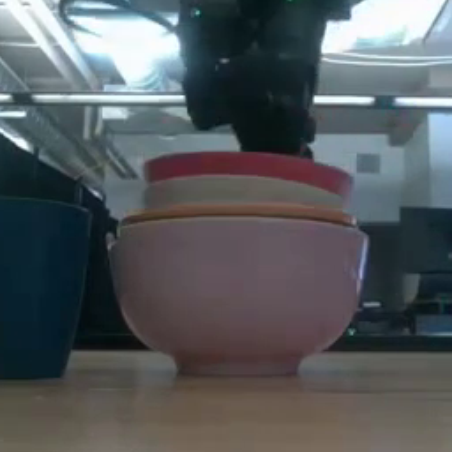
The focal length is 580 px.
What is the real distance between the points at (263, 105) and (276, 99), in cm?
1.4
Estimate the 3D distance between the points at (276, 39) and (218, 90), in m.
0.065
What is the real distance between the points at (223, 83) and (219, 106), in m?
0.085
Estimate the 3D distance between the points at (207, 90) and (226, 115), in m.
0.038
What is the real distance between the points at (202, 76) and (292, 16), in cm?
9.5
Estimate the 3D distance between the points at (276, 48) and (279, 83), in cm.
9.7
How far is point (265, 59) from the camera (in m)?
0.408
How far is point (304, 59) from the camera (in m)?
0.481
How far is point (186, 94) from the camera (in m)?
0.491
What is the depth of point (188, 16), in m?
0.516
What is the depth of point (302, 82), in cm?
40.5
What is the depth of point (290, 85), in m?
0.401
